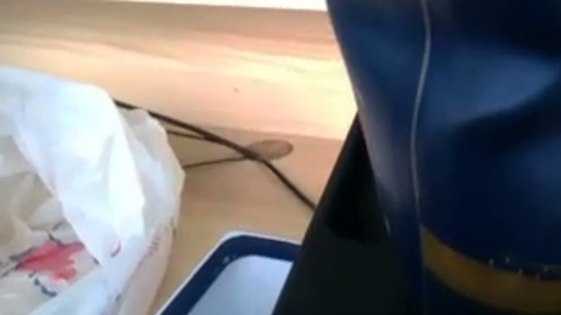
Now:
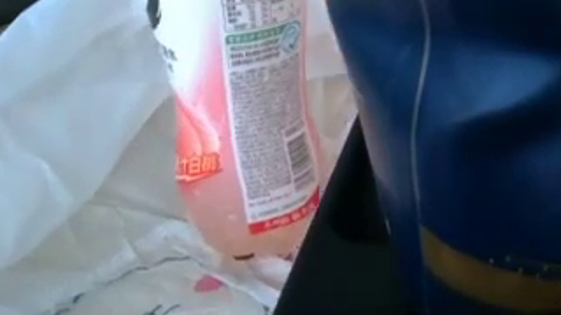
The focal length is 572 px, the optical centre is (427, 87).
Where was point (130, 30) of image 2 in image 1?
out of view
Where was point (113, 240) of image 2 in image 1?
out of view
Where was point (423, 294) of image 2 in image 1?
on the gripper
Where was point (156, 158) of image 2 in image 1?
out of view
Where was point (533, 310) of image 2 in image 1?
on the gripper
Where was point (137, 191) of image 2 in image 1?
out of view
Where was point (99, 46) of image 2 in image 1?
out of view
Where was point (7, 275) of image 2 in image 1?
out of view
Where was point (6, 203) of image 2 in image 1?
out of view
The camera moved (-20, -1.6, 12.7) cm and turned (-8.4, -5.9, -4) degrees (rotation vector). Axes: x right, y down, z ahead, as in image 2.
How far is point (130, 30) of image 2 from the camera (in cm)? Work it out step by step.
In image 1: out of view, so can't triangulate
Depth by eye ~ 28.5 cm
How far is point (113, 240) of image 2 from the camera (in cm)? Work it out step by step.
In image 1: out of view, so can't triangulate
Depth by eye ~ 26.0 cm
